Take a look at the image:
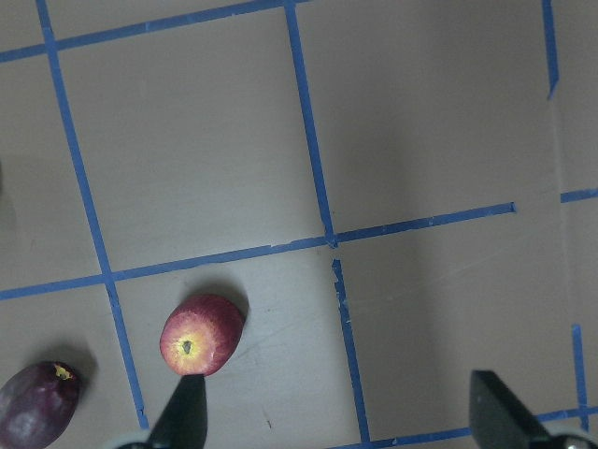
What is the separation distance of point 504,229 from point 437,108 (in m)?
0.14

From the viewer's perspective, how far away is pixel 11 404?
0.42 metres

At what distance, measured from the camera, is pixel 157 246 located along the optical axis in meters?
0.45

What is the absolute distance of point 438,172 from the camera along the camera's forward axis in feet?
1.43

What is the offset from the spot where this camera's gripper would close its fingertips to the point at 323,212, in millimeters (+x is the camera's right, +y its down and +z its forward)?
(10, -71, 283)

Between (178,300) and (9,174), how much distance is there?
21.5 cm

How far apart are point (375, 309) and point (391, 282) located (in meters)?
0.03

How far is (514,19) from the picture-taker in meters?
0.41

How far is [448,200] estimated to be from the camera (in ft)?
1.44

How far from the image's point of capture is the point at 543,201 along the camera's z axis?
43.7 cm

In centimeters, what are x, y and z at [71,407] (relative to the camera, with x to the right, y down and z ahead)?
(-23.3, 18.3, 43.7)

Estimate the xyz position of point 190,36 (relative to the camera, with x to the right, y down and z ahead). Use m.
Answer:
(-0.108, -0.183, 0.419)

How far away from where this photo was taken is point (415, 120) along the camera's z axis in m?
0.43

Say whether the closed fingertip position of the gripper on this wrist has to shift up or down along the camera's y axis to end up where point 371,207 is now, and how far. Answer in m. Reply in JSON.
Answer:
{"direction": "up", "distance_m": 0.077}

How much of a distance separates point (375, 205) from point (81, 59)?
0.32 m

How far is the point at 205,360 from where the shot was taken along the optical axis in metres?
0.40

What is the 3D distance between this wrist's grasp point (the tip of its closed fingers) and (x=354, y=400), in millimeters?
344

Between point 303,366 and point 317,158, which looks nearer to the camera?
point 317,158

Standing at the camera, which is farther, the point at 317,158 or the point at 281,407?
the point at 281,407

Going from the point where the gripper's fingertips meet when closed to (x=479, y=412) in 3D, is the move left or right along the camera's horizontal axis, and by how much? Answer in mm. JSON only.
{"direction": "right", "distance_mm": 44}

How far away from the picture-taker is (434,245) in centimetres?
44.6

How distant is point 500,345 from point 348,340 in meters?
0.16

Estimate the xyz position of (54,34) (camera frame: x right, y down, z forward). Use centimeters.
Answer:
(-24.1, -18.7, 42.1)

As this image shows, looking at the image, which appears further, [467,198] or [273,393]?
[273,393]

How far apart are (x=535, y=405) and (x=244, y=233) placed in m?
0.37
